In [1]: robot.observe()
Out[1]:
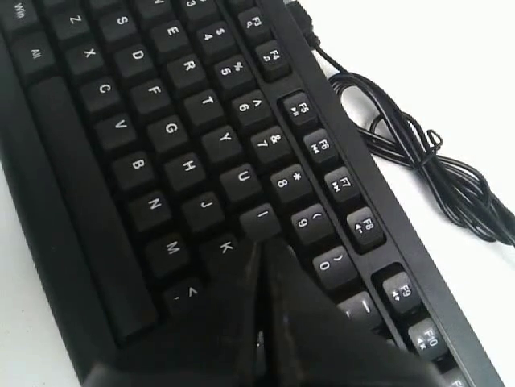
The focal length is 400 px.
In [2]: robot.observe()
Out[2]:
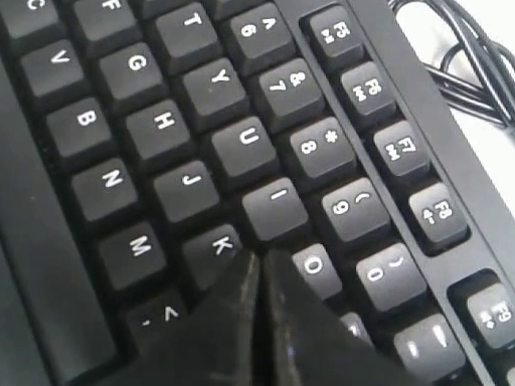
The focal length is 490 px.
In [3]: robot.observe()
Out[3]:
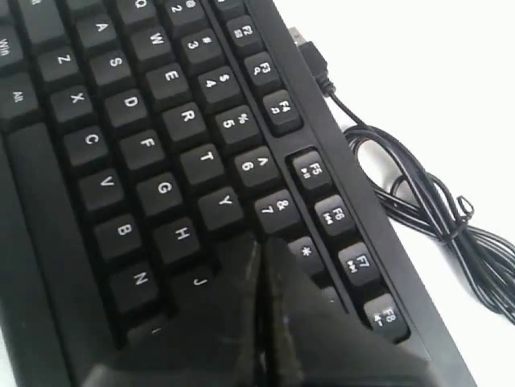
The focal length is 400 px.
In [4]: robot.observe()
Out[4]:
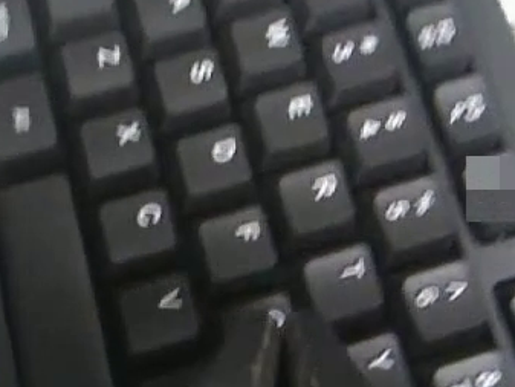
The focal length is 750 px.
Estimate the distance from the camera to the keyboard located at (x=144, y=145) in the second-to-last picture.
about 152 mm
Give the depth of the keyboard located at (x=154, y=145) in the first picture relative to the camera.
about 166 mm
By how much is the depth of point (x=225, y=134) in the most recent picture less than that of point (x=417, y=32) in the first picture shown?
53 mm
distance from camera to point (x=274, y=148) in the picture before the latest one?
about 157 mm
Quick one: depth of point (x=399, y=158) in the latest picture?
about 162 mm
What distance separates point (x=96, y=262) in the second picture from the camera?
about 127 mm
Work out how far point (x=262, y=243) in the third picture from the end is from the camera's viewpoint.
about 127 mm
